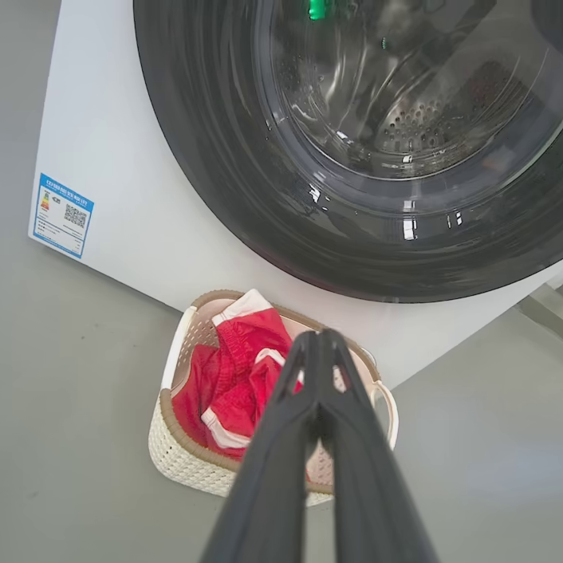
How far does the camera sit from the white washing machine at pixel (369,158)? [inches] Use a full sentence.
The camera is separated from the white washing machine at pixel (369,158) by 17.3 in.
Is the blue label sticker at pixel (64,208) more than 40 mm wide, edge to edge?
yes
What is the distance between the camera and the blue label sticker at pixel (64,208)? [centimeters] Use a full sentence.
Looking through the camera, the blue label sticker at pixel (64,208) is about 48.2 cm away.
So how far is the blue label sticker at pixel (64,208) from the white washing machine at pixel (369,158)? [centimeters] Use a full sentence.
The 3D distance between the blue label sticker at pixel (64,208) and the white washing machine at pixel (369,158) comes to 38.6 cm.
